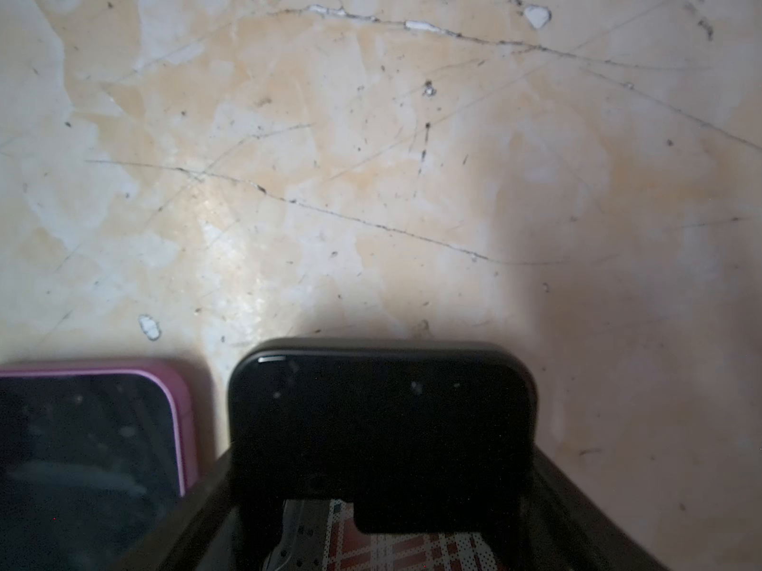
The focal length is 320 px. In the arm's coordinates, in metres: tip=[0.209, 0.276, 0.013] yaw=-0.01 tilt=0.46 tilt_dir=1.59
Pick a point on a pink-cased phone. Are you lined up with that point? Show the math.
Pink-cased phone: at (63, 459)
Going straight down, the gripper lands at: (374, 452)
Offset right in the picture ≈ -0.088 m
Offset up in the picture ≈ 0.003 m
Picture right, in the arm's axes = (cos(yaw), sin(yaw)) = (cos(-0.01), sin(-0.01)) = (1.000, -0.010)
Picture up, in the arm's axes = (-sin(yaw), cos(yaw)) = (0.010, 1.000)
Move = offset right × picture right + offset up × picture up = -0.088 × (1.000, -0.010) + 0.003 × (0.010, 1.000) = (-0.088, 0.004) m
Target = tip + move = (0.209, 0.276) + (-0.088, 0.004) = (0.121, 0.280) m
Distance to move = √((-0.088)² + 0.004²) = 0.088 m
Lined up (within 0.02 m)? 0.088 ≥ 0.02, so no
